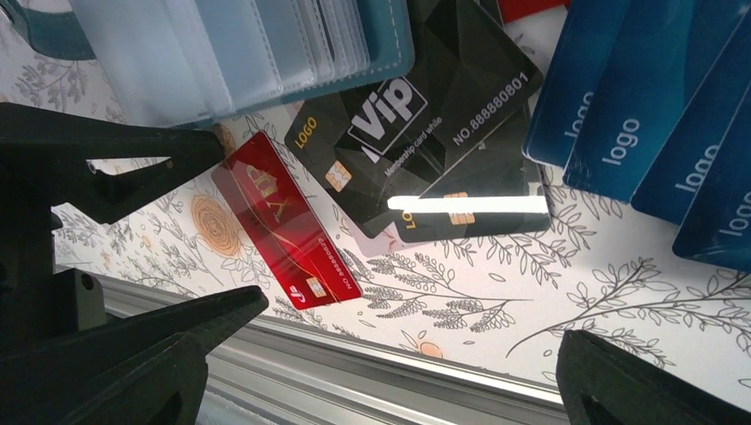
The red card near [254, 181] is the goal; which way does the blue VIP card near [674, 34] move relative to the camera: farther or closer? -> farther
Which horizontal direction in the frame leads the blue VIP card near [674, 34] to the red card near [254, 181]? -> left
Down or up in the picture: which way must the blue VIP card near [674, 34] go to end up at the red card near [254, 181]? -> down
